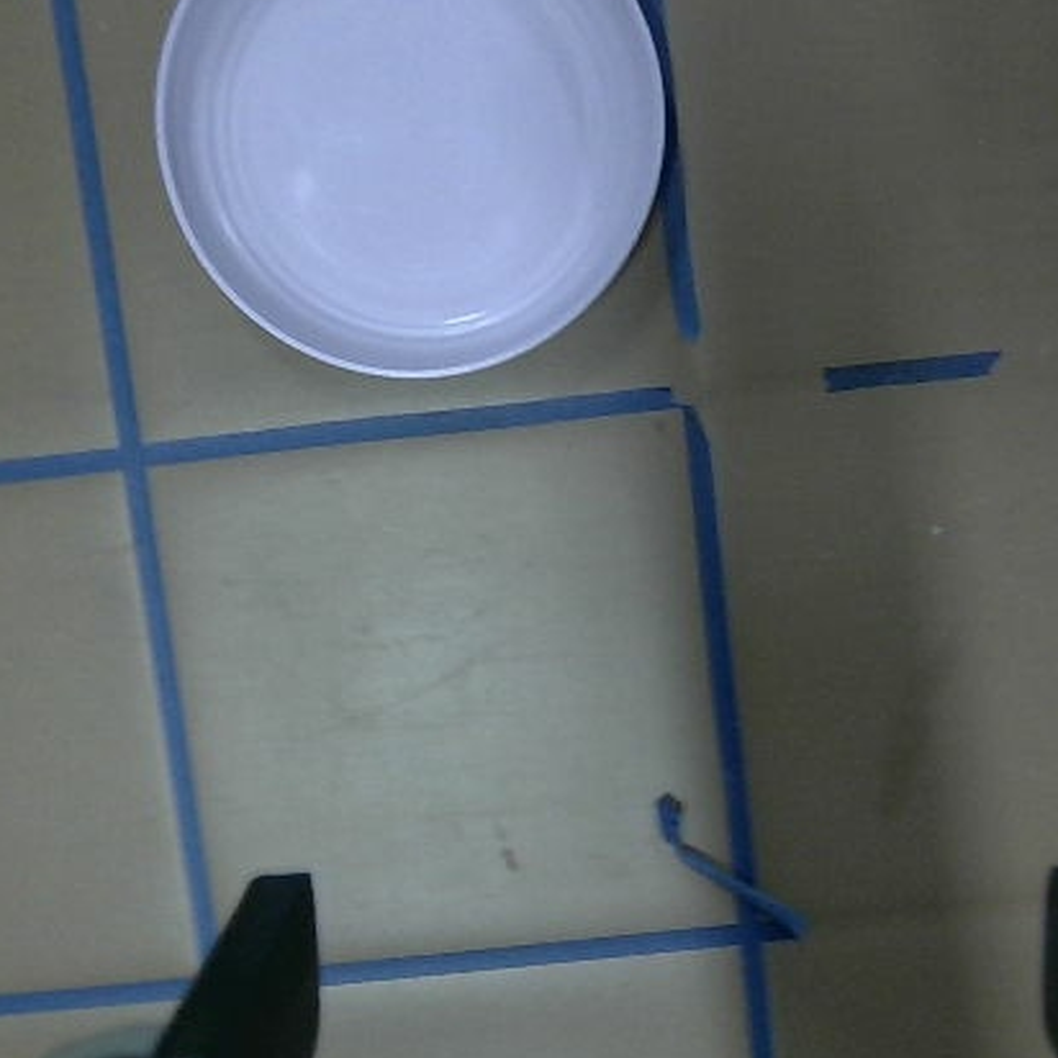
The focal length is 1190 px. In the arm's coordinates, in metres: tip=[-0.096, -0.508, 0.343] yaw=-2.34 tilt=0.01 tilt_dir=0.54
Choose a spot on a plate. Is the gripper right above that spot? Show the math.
Plate: at (409, 93)
Spot straight below the gripper: (633, 507)
Gap right in the picture ~ -0.089 m
Gap up in the picture ~ 0.173 m
Picture right, in the arm's axes = (cos(yaw), sin(yaw)) = (cos(-2.34), sin(-2.34)) = (-0.696, -0.718)
Picture up, in the arm's axes = (-sin(yaw), cos(yaw)) = (0.718, -0.696)
Move = gap right * picture right + gap up * picture up = -0.089 * (-0.696, -0.718) + 0.173 * (0.718, -0.696) = (0.186, -0.057) m
New position = tip + move = (-0.096, -0.508) + (0.186, -0.057) = (0.090, -0.565) m
Length of the move = sqrt(0.186**2 + (-0.057)**2) = 0.195 m
Lined up (within 0.02 m)? 0.195 >= 0.02, so no
